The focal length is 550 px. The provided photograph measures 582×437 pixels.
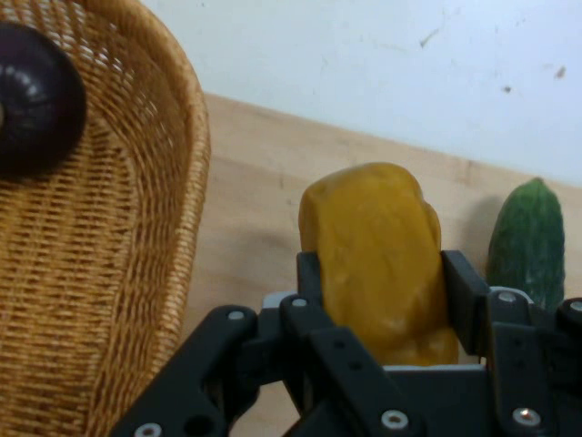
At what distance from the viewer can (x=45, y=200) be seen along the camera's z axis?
1.037 feet

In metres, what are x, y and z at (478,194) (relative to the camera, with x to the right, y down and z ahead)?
(0.118, -0.015, 0.348)

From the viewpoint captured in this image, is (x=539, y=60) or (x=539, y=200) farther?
(x=539, y=60)

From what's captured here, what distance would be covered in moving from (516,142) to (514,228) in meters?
0.12

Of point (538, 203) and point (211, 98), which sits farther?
point (211, 98)

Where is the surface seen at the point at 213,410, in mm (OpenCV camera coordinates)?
(-15, 36, 103)

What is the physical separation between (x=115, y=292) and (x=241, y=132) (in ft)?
0.42

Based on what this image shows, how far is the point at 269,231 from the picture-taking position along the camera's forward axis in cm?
32.4

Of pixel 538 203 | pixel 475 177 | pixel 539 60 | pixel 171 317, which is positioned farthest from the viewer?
pixel 539 60

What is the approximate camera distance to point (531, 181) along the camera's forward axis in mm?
324

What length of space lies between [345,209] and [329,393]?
0.298 ft

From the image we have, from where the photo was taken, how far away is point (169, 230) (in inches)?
11.80

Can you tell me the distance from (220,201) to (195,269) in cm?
4.5

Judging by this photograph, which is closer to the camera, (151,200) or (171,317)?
(171,317)

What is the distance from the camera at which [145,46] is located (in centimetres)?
30.2

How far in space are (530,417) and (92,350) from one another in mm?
237

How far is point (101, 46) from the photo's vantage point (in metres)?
0.33

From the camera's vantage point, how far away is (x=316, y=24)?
415mm

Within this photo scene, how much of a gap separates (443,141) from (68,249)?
0.25m

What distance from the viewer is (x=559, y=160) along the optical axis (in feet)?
1.27

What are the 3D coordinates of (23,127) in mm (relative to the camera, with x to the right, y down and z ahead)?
(-131, -45, 272)

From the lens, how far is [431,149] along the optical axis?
36.1 centimetres

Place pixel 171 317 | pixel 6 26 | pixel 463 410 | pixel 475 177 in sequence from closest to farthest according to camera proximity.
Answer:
pixel 463 410 < pixel 171 317 < pixel 6 26 < pixel 475 177
